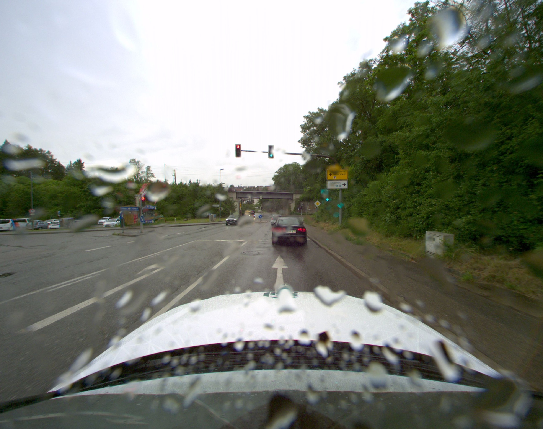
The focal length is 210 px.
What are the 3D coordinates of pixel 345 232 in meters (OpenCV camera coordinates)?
(4.51, 1.09, 12.65)

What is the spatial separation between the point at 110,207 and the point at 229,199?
91.4ft

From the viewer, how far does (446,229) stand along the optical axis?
627 cm

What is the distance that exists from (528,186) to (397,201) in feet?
14.5

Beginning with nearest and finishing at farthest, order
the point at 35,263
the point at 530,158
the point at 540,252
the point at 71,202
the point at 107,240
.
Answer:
the point at 540,252, the point at 530,158, the point at 35,263, the point at 107,240, the point at 71,202

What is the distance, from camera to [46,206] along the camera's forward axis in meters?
49.8

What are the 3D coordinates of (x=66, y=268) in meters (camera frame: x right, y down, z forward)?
(-6.14, 1.61, 6.52)

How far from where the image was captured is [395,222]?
369 inches

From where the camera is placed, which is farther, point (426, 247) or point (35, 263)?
point (35, 263)

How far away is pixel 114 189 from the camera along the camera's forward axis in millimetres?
51234

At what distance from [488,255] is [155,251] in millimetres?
11167

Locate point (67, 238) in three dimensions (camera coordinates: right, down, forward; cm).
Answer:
(-1576, 183, 1684)

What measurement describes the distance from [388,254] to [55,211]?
219ft

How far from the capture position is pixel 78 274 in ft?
19.0

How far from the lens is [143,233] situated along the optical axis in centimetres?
1763

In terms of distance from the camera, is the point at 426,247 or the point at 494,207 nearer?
the point at 494,207

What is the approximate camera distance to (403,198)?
8604mm

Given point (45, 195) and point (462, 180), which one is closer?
point (462, 180)

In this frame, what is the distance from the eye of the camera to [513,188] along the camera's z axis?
4.48m

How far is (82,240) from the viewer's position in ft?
49.7

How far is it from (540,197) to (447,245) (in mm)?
2052

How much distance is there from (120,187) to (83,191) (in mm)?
7013

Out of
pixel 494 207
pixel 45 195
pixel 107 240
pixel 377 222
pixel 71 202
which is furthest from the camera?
pixel 45 195
